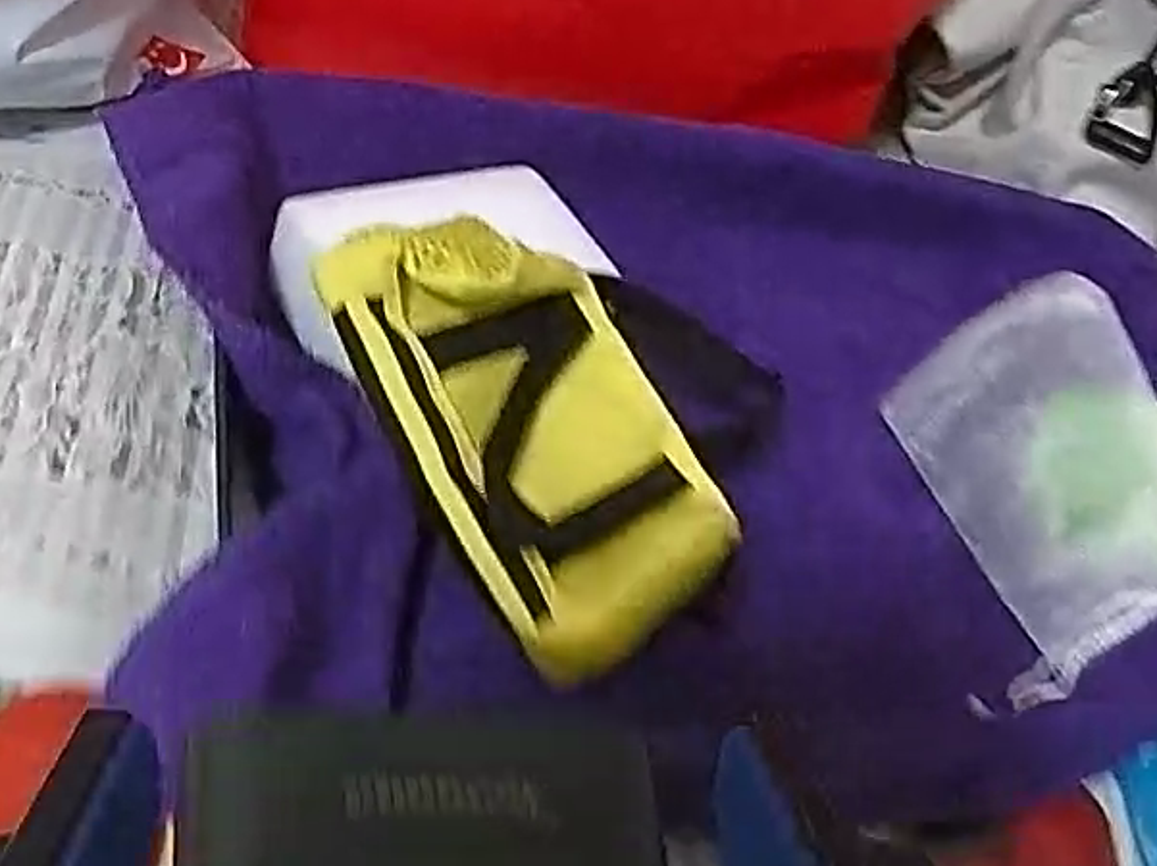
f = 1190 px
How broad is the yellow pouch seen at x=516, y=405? around 4.0 inches
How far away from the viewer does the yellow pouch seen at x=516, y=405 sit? around 10.3 inches
